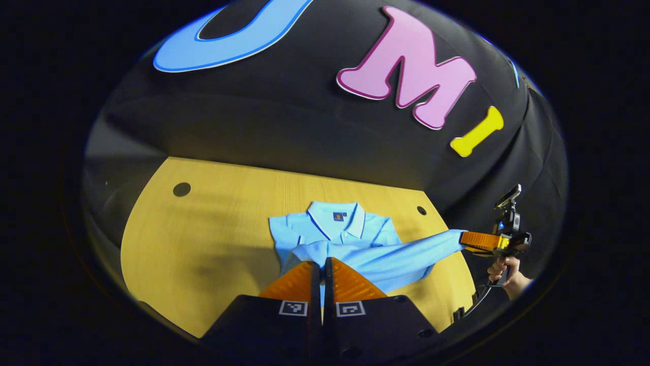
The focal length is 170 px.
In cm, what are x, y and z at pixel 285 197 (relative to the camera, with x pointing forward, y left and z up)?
(44.7, 10.9, -3.1)

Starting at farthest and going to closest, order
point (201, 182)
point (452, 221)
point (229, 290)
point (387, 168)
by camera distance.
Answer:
point (452, 221)
point (387, 168)
point (201, 182)
point (229, 290)

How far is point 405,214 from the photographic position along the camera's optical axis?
555 mm

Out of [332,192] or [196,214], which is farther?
[332,192]

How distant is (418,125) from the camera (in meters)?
0.346

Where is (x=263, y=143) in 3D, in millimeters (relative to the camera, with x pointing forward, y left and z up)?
(360, 148, 122)

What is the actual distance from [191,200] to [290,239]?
0.290 meters

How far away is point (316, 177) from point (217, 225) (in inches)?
14.17

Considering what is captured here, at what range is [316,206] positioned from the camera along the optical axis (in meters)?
0.447

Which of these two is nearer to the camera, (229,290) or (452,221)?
(229,290)

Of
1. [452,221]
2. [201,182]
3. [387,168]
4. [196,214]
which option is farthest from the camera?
[452,221]

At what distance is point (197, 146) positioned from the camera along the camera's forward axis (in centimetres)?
31.6

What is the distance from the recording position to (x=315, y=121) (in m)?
0.318

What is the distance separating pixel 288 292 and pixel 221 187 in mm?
416

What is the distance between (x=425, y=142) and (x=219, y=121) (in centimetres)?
54.2

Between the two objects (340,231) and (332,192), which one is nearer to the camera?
(340,231)

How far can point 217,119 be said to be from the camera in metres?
0.263

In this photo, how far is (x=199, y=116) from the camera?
0.240 metres

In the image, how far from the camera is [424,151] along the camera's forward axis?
0.435 m

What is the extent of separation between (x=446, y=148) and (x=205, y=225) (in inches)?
29.17

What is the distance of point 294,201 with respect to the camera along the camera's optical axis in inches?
17.57

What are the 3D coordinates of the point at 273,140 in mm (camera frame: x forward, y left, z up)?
(354, 119, 127)

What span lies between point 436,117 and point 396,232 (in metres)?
0.406
